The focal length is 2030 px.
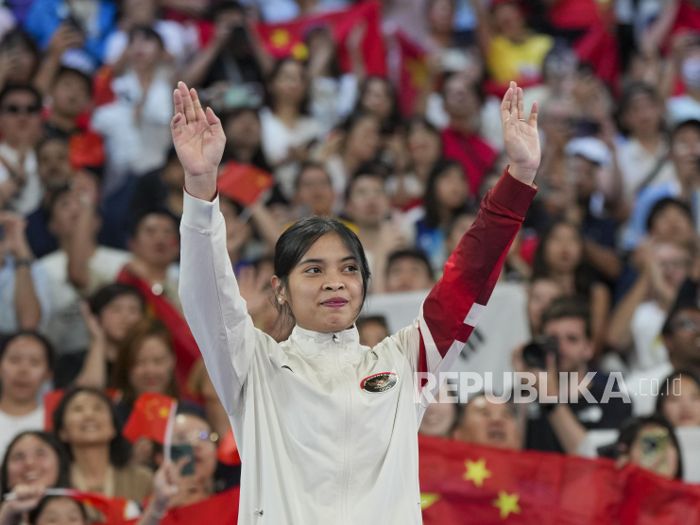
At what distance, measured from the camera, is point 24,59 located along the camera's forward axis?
15.8m

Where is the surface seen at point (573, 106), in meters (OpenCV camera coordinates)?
(2.02, -1.41, 18.29)

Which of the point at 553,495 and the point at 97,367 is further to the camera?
the point at 97,367

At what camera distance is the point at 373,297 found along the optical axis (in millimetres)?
12749

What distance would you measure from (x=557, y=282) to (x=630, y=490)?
14.8 ft

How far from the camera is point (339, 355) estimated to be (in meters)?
5.64

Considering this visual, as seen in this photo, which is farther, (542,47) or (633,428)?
(542,47)

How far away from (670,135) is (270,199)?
480cm

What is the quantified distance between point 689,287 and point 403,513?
28.5 ft

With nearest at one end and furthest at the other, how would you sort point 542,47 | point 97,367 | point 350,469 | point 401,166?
point 350,469, point 97,367, point 401,166, point 542,47

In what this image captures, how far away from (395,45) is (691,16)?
3.61m

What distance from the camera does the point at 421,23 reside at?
74.5 feet

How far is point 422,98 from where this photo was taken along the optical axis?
19.2m

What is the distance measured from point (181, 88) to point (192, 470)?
3427 mm

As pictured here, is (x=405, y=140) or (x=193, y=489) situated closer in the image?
(x=193, y=489)

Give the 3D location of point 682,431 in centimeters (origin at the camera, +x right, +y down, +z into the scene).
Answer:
(172, 88, 1048)

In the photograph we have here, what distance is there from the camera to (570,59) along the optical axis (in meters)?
20.2

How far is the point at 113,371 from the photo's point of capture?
37.1ft

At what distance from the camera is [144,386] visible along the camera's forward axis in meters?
11.1

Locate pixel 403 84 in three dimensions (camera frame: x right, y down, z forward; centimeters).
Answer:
(56, -184, 2097)

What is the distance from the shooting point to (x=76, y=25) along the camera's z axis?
18279mm

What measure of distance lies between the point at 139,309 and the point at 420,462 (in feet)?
9.46

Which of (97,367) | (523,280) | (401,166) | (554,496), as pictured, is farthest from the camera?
(401,166)
